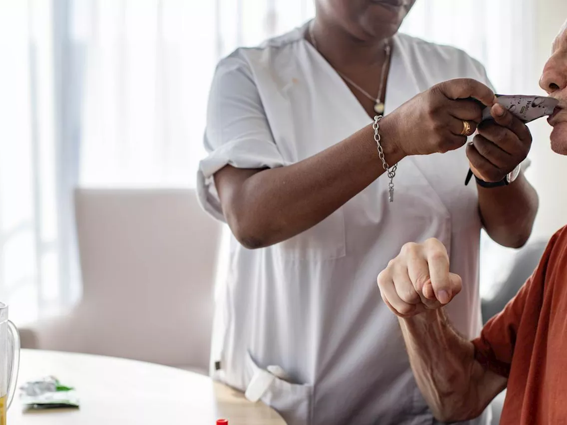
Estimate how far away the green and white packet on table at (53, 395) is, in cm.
120.4
